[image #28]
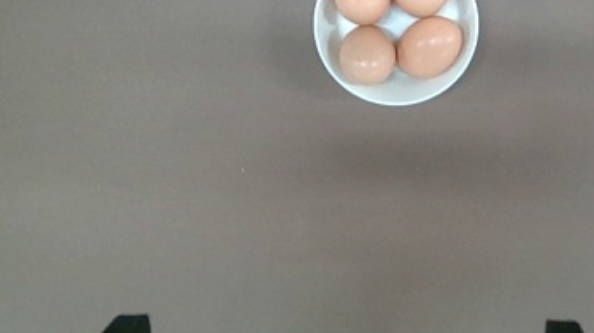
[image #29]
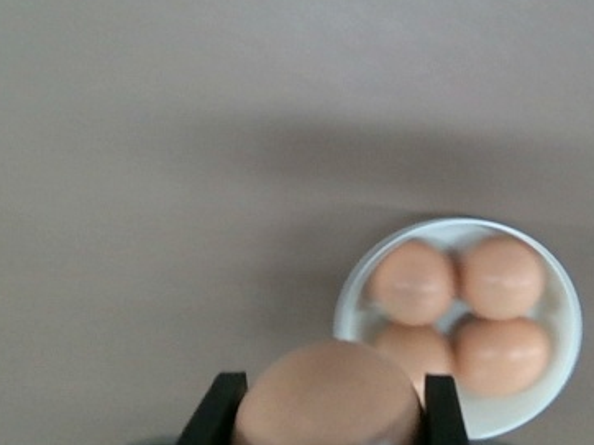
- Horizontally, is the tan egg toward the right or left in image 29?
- Right
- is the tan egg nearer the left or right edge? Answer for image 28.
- Right
